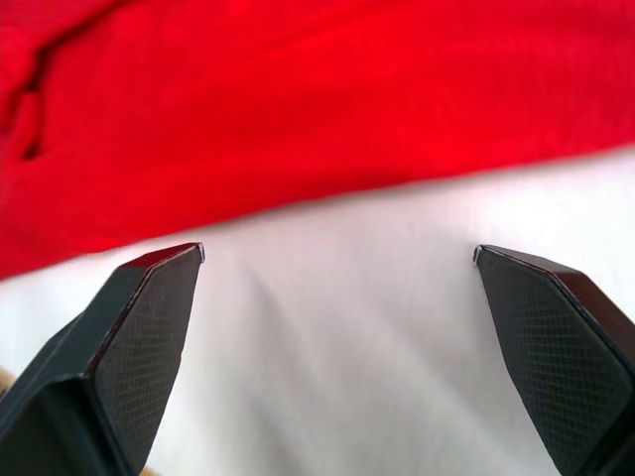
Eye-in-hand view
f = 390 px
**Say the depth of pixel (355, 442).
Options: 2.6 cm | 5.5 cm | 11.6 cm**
11.6 cm

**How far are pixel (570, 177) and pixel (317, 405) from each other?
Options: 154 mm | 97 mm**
97 mm

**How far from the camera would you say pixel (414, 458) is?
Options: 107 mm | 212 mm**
107 mm

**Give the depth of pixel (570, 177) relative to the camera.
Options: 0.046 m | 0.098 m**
0.098 m

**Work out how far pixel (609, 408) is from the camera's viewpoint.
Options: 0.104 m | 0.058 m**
0.058 m

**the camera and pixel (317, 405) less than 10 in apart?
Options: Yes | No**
Yes

